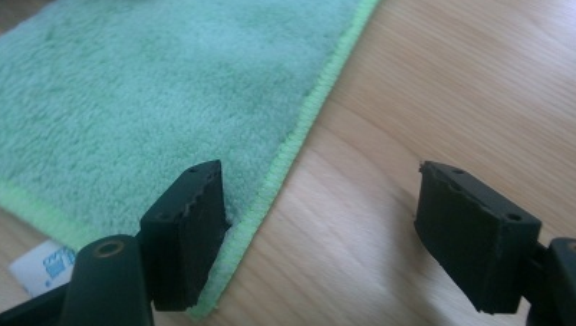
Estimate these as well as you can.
the spot at pixel (375, 13) z distance from camera (mm) = 150
depth to the spot at pixel (454, 49) (mm) = 139
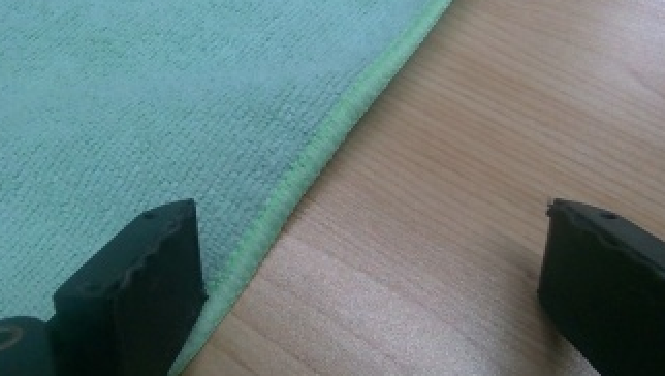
the spot at pixel (170, 362) z distance from camera (mm) = 72
depth to the spot at pixel (376, 327) (mm) = 98
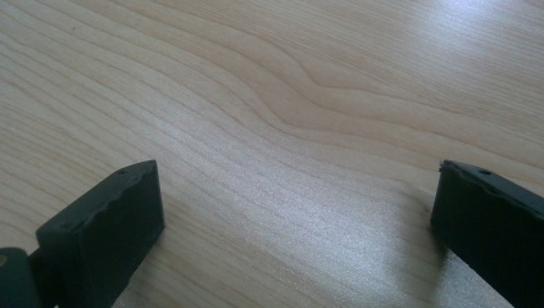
the spot at pixel (236, 232) z distance from camera (mm) = 95
depth to the spot at pixel (518, 286) (mm) = 61
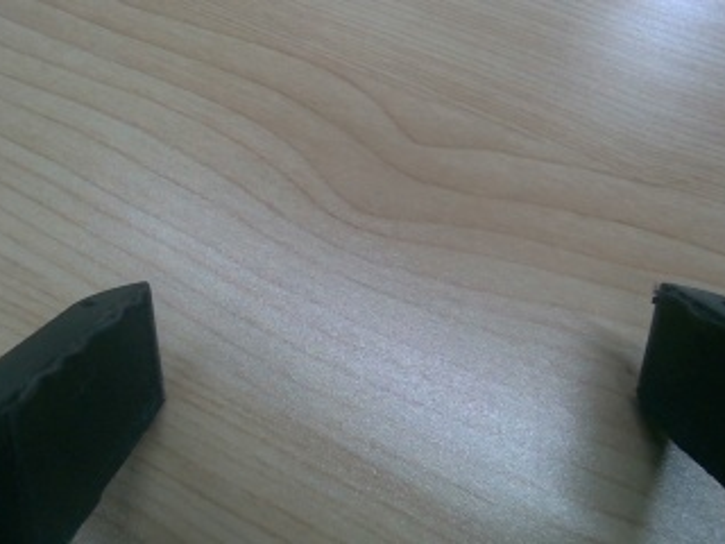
the spot at pixel (268, 465) z distance from camera (mm) = 91
depth to the spot at pixel (195, 418) (mm) = 94
